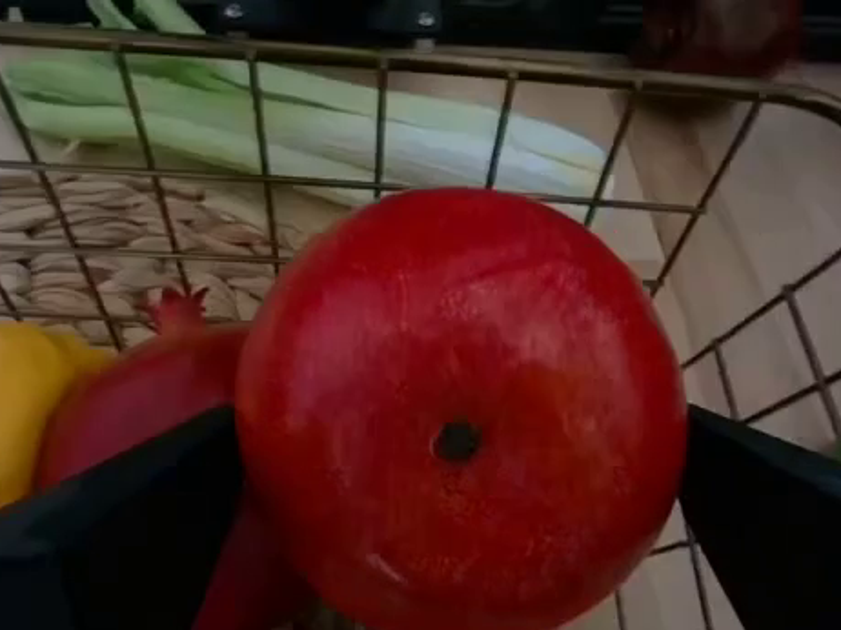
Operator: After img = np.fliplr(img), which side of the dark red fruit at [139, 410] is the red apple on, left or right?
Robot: left
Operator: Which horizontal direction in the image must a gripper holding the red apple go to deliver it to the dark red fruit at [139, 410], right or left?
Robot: left
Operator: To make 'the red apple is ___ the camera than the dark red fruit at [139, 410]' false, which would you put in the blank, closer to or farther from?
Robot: farther from
